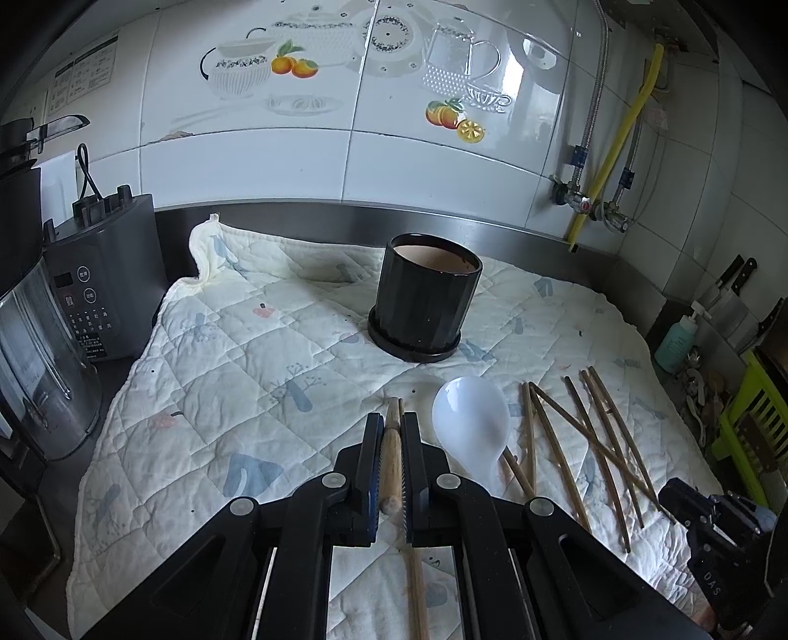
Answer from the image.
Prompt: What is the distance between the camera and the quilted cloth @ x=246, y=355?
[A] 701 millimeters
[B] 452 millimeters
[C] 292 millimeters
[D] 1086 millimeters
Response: [C] 292 millimeters

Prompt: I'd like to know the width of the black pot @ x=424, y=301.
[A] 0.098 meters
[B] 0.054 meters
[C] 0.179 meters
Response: [A] 0.098 meters

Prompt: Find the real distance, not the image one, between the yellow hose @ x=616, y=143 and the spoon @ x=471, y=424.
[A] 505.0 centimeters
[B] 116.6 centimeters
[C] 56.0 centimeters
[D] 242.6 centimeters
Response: [C] 56.0 centimeters

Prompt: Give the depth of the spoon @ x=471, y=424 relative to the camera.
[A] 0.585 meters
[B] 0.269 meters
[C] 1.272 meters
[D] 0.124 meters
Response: [B] 0.269 meters

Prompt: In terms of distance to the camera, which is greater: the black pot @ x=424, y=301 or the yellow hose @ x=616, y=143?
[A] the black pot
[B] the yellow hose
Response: [B] the yellow hose

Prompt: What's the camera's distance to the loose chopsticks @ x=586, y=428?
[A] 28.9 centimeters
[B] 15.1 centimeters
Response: [A] 28.9 centimeters

